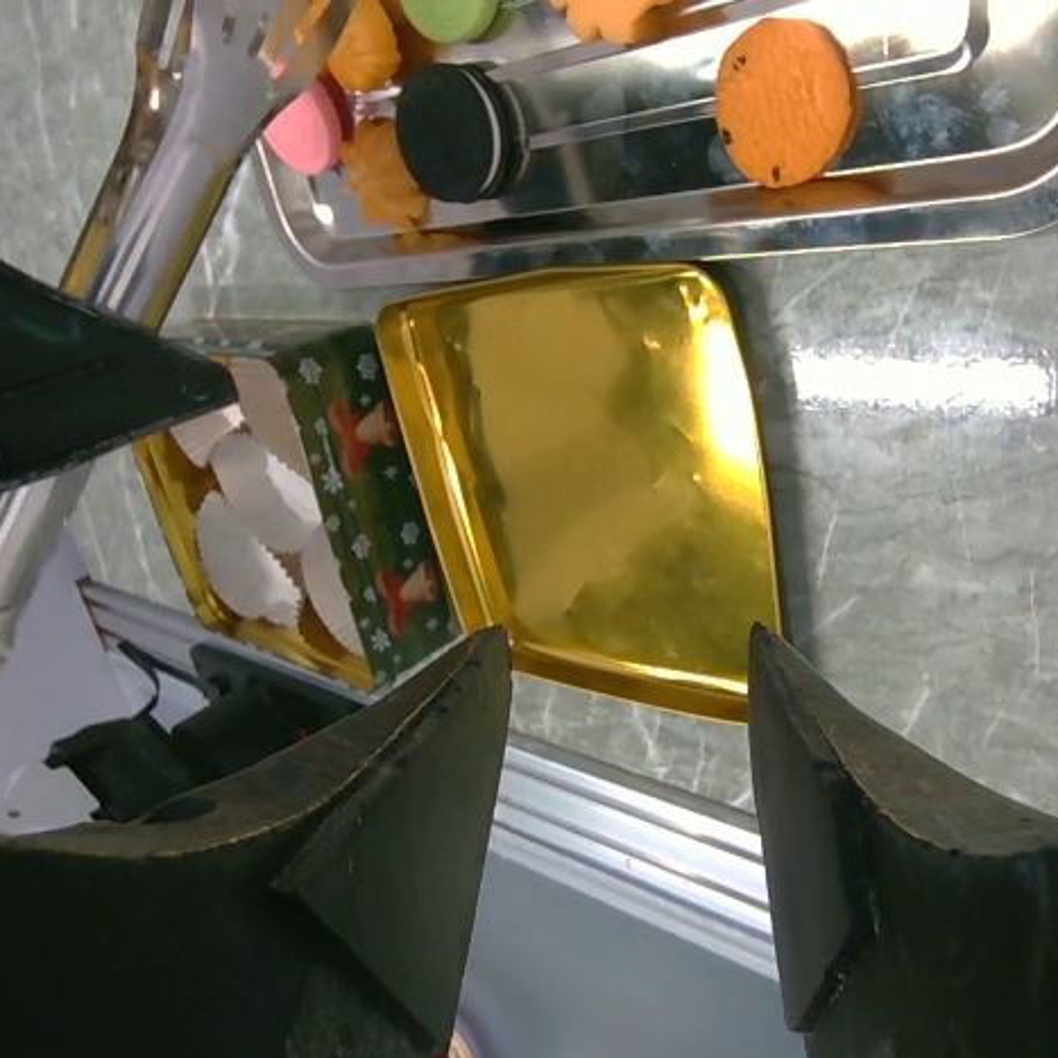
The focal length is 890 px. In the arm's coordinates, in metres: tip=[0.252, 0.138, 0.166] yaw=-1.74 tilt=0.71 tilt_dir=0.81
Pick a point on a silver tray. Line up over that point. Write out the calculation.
Silver tray: at (1004, 107)
Going straight down, the gripper lands at: (955, 391)
Error right in the picture ≈ 0.001 m
Error up in the picture ≈ 0.075 m
Picture right, in the arm's axes = (cos(yaw), sin(yaw)) = (cos(-1.74), sin(-1.74)) = (-0.168, -0.986)
Picture up, in the arm's axes = (-sin(yaw), cos(yaw)) = (0.986, -0.168)
Move = error right × picture right + error up × picture up = 0.001 × (-0.168, -0.986) + 0.075 × (0.986, -0.168) = (0.074, -0.014) m
New position = tip + move = (0.252, 0.138) + (0.074, -0.014) = (0.326, 0.124) m
Distance to move = √(0.074² + (-0.014)²) = 0.075 m
Already lined up (within 0.02 m)? 0.075 ≥ 0.02, so no
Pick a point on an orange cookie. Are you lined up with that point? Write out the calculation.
Orange cookie: at (787, 84)
Going straight down, the gripper lands at: (955, 391)
Error right in the picture ≈ -0.055 m
Error up in the picture ≈ 0.080 m
Picture right, in the arm's axes = (cos(yaw), sin(yaw)) = (cos(-1.74), sin(-1.74)) = (-0.168, -0.986)
Picture up, in the arm's axes = (-sin(yaw), cos(yaw)) = (0.986, -0.168)
Move = error right × picture right + error up × picture up = -0.055 × (-0.168, -0.986) + 0.080 × (0.986, -0.168) = (0.088, 0.041) m
New position = tip + move = (0.252, 0.138) + (0.088, 0.041) = (0.340, 0.179) m
Distance to move = √(0.088² + 0.041²) = 0.097 m
Lined up (within 0.02 m)? 0.097 ≥ 0.02, so no
